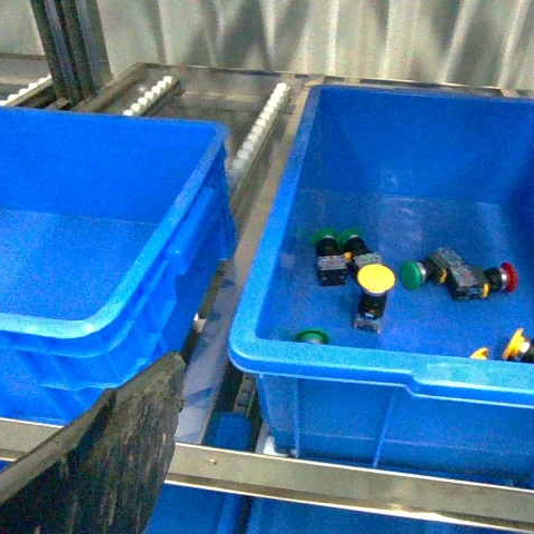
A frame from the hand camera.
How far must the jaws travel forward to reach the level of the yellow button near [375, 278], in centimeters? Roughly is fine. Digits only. 34
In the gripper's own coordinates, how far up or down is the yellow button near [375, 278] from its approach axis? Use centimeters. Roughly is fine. down by 18
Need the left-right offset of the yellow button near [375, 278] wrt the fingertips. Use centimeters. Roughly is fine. right by 5
